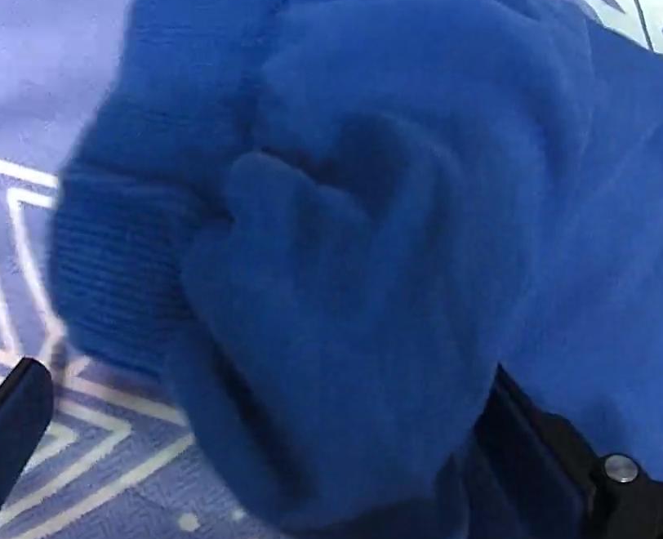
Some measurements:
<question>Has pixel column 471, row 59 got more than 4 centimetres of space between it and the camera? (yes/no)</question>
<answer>yes</answer>
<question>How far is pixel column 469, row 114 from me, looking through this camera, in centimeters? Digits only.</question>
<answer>10.1</answer>
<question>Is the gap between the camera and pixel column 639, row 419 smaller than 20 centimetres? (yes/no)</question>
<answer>yes</answer>
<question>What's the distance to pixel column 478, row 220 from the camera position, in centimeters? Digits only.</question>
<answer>9.7</answer>
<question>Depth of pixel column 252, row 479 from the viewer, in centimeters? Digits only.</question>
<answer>9.4</answer>
